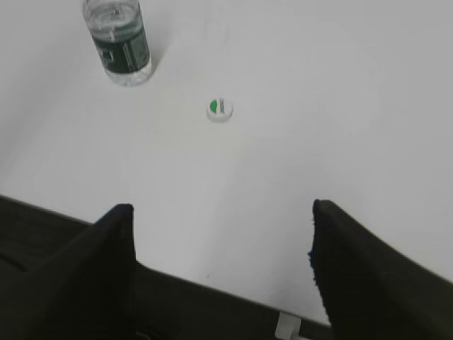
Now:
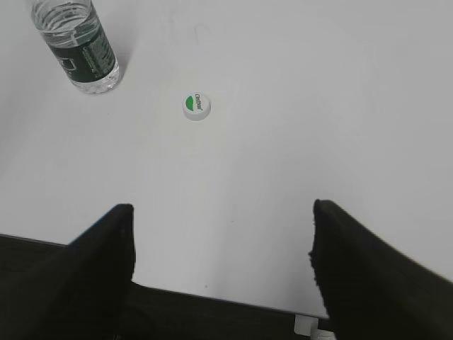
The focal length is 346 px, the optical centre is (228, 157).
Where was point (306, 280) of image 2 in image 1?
[300, 285]
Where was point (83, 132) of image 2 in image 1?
[112, 119]
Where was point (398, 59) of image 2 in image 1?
[414, 91]
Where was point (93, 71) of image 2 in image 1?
[129, 65]
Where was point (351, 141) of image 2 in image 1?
[359, 162]
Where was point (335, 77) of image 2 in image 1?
[352, 100]
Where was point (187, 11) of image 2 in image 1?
[221, 19]
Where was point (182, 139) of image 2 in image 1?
[201, 138]
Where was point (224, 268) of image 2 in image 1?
[225, 263]
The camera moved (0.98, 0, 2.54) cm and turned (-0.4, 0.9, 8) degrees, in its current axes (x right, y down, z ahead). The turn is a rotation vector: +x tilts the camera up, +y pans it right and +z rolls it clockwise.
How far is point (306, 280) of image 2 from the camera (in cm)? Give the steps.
Match in image 1: (300, 285)
Lens distortion: small
Without the rotation = (300, 285) rotated by (0.4, -0.9, -8) degrees = (311, 271)
Disparity in y = 271 - 280 = -9 px, too small to triangulate
Depth: about 31.2 cm
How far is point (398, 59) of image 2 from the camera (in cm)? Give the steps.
Match in image 1: (414, 91)
Lens distortion: small
Without the rotation = (414, 91) rotated by (0.4, -0.9, -8) degrees = (396, 64)
Disparity in y = 64 - 59 = 5 px, too small to triangulate
Depth: about 42.8 cm
